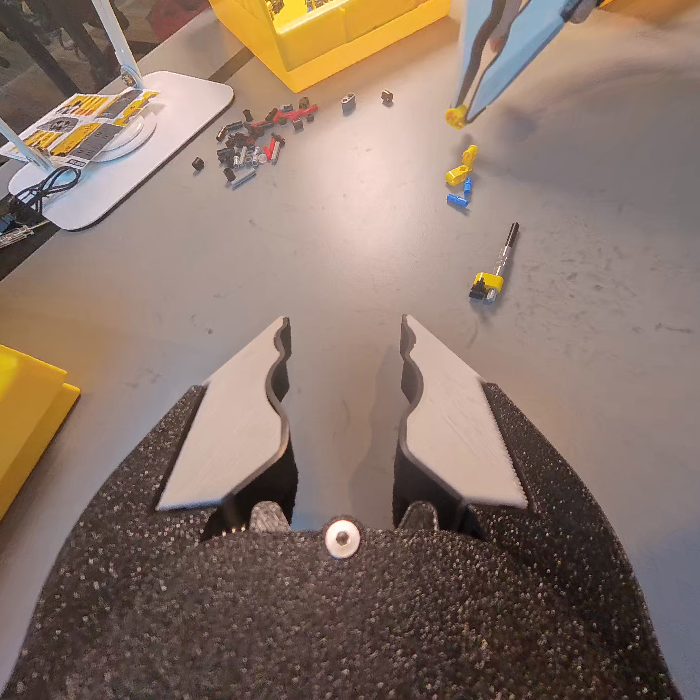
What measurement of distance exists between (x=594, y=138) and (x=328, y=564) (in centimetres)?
30.7

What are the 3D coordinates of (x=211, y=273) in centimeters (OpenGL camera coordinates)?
(-10.4, 5.7, -22.4)

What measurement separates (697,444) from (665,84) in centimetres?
27.1

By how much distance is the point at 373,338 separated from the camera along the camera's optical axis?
0.180m

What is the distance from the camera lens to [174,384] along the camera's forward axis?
7.51 inches

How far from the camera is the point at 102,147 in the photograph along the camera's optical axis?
0.300 m

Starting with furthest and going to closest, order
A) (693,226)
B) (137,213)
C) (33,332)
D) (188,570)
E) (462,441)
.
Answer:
(137,213)
(33,332)
(693,226)
(462,441)
(188,570)

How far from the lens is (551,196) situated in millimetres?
199

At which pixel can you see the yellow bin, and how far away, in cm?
(342, 37), 26.9 cm

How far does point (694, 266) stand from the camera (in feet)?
0.536

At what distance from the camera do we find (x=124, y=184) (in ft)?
0.929

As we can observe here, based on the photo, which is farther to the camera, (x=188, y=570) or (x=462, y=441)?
(x=462, y=441)

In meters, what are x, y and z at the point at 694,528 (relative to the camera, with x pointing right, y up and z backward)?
(0.140, -0.073, -0.120)

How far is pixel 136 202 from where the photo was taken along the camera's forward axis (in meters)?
0.277

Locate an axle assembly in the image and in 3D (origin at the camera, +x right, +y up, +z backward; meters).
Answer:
(491, 272), at (0.088, 0.048, -0.184)

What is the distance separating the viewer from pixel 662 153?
0.197 meters

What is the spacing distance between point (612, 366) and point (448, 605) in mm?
162

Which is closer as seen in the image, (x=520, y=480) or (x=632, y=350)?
(x=520, y=480)

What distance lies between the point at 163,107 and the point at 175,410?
1.343ft
